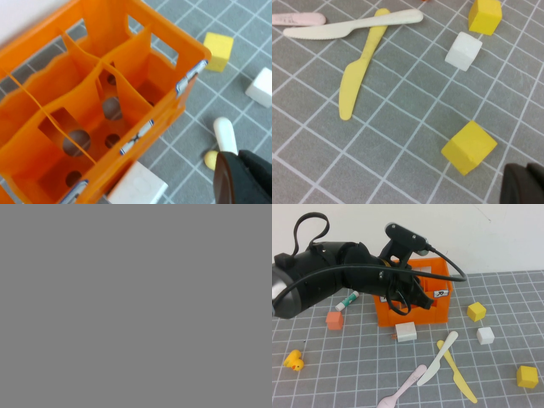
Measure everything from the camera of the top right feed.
camera-to-yellow cube near (x=468, y=147) distance (millimetres) = 279
3D distance between the yellow cube near (x=468, y=147) and point (x=468, y=191) (millimetres) = 49
point (x=337, y=114) camera range (millimetres) = 306
farther from lens, point (x=367, y=144) or point (x=278, y=32) = point (x=278, y=32)
point (x=393, y=178) depth (millimetres) = 284
depth reading for point (x=303, y=90) (millimetres) = 313
real distance point (x=303, y=90) to point (x=278, y=32) (millimetres) = 86
depth at point (x=468, y=191) (millimetres) = 293
